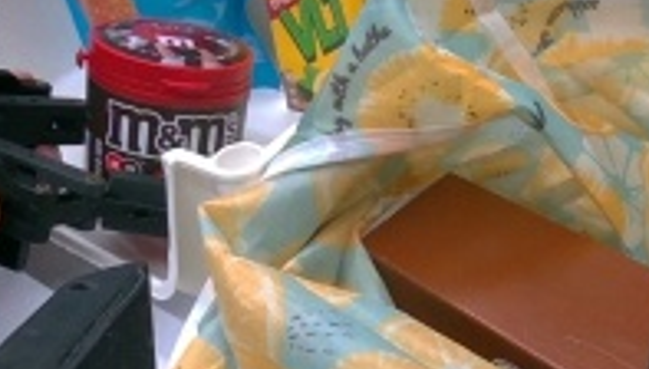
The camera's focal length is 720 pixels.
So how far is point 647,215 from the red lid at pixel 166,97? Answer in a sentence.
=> It comes to 17.8 centimeters.
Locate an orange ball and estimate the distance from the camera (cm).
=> This image doesn't seem to have an orange ball in it.
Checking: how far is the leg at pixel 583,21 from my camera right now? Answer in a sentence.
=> I can't find the leg in this picture.
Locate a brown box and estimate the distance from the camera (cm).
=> 532,298, 20.3 centimeters
